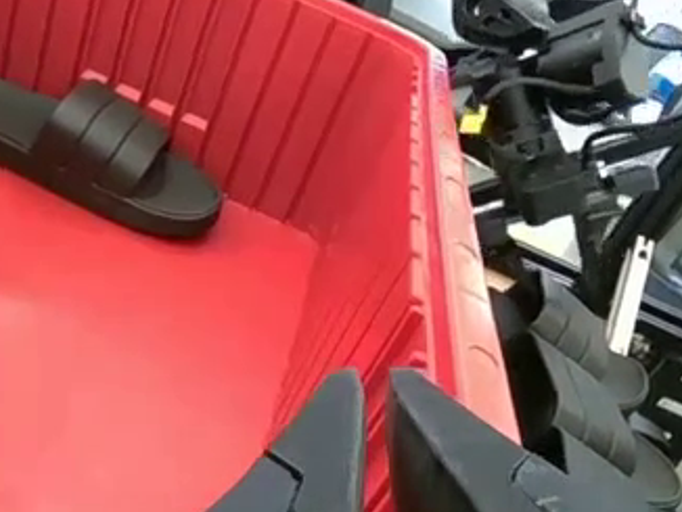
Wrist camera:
Input: the black rubber thong-style flip-flop at [80, 143] less than 500 mm from the end effector fingertips
Yes or no?
Output: Yes
